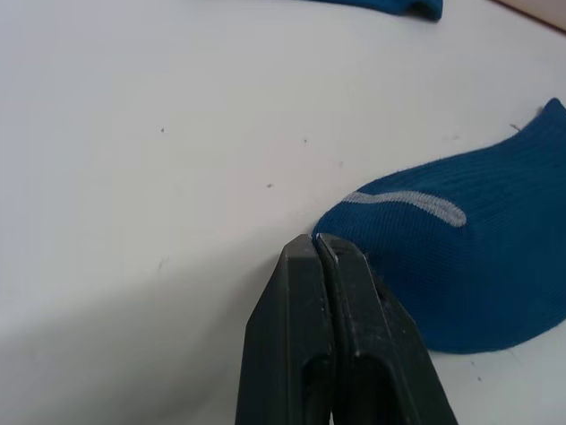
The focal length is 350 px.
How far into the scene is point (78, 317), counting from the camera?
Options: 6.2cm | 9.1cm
9.1cm
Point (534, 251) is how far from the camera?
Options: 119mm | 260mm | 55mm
119mm
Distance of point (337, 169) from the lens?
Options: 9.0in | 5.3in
5.3in
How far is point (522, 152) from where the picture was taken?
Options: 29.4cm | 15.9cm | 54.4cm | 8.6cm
15.9cm
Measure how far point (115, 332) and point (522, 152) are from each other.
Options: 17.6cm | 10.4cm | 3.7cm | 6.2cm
17.6cm
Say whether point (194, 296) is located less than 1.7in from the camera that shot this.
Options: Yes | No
No
